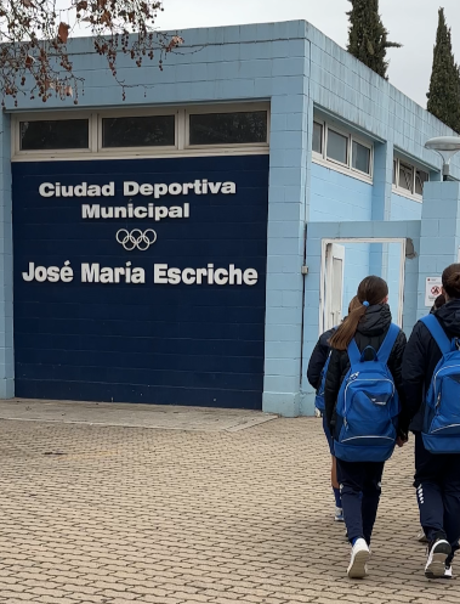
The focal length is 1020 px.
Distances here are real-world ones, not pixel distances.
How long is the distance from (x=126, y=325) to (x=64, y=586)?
868 cm

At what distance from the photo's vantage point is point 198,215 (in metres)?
13.8

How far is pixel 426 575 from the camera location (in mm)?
5870

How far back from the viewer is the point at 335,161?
15029mm

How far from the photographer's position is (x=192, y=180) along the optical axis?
13761 mm

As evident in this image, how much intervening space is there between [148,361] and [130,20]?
6049 mm

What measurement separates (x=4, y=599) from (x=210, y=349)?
8540mm

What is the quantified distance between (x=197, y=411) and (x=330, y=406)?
765cm

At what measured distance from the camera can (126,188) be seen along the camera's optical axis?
14082mm

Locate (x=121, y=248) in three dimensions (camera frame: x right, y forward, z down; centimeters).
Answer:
(-151, 1418, -75)

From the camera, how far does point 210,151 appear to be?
44.9 feet

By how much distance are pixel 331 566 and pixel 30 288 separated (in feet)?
30.8

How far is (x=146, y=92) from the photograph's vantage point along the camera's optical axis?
44.8 ft

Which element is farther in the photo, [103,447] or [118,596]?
[103,447]

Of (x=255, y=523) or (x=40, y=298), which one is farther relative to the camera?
(x=40, y=298)

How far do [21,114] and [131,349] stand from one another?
3762 millimetres

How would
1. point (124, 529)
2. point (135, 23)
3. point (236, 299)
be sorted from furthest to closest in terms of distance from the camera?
point (236, 299) → point (135, 23) → point (124, 529)

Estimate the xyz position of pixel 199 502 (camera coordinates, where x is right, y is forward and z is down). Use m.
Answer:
(-0.24, 7.96, 1.57)

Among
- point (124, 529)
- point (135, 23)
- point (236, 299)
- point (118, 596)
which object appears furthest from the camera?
point (236, 299)

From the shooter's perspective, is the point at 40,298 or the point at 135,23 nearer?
the point at 135,23

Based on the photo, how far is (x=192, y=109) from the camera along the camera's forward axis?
1382 cm

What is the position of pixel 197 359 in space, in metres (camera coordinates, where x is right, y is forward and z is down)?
(-0.45, 13.89, 0.78)

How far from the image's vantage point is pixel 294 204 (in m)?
13.2
